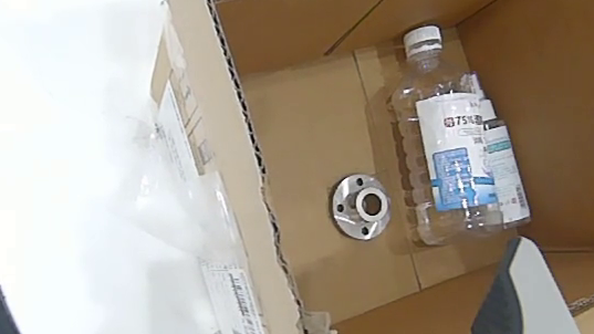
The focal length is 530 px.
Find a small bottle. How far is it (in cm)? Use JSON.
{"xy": [511, 206], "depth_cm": 45.1}
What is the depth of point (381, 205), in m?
0.450
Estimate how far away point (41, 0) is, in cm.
40.7
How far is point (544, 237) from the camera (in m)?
0.468
